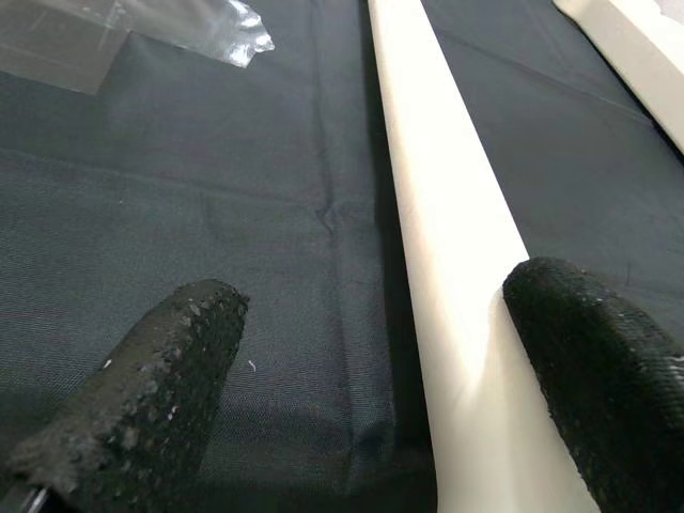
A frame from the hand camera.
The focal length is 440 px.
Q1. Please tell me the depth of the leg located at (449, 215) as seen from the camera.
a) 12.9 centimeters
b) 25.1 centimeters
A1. a

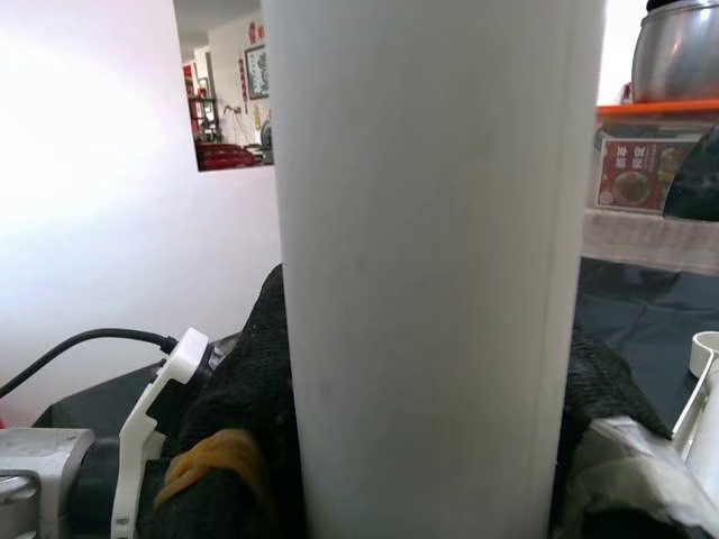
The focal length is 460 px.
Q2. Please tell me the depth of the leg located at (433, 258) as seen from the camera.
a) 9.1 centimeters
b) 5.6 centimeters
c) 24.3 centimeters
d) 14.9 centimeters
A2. b

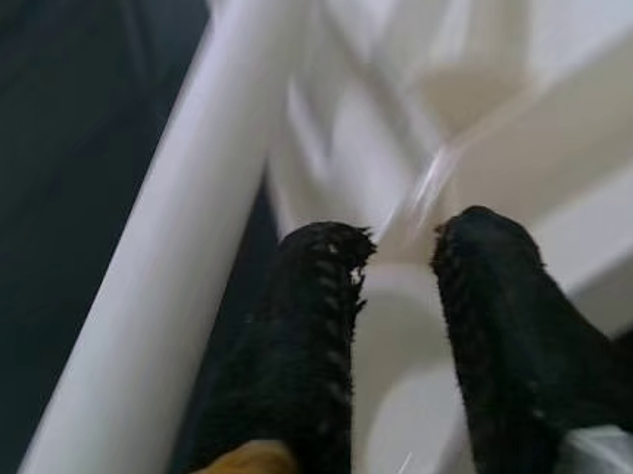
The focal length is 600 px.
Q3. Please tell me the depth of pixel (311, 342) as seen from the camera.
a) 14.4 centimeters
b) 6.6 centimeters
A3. b

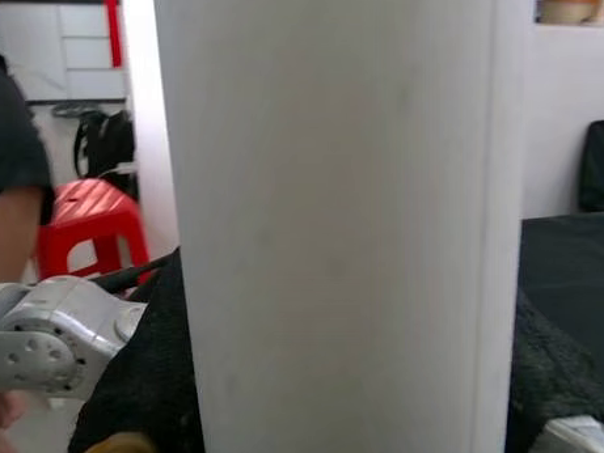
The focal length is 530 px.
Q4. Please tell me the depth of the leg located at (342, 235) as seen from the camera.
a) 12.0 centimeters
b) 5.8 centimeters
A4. b

